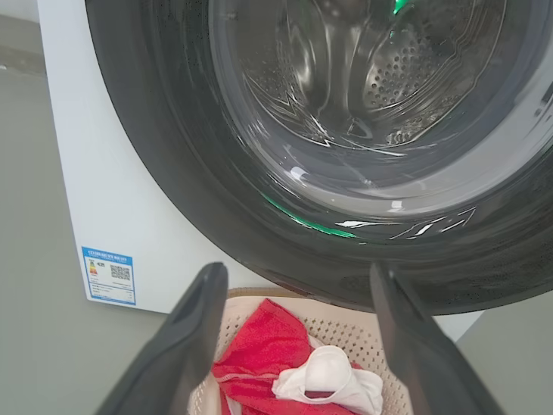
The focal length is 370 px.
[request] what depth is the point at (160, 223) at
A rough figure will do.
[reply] Measured from the camera, the point at (160, 223) is 431 millimetres away.
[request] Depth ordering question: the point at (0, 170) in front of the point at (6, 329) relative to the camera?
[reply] No
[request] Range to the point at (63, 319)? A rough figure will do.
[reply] From the look of it, the point at (63, 319) is 514 millimetres from the camera.
